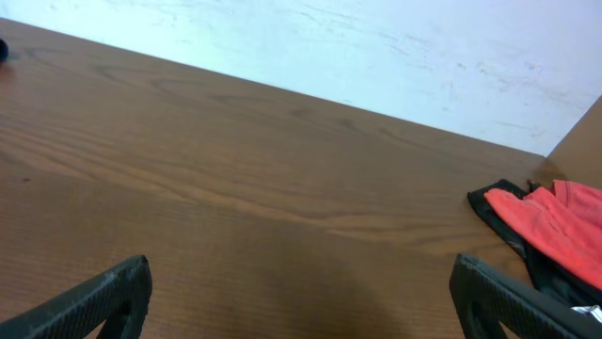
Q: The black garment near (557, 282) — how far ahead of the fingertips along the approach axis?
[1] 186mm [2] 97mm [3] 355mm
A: 1
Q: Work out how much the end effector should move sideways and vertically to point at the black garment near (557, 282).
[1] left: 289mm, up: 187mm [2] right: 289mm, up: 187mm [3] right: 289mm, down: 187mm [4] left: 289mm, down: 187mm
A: 3
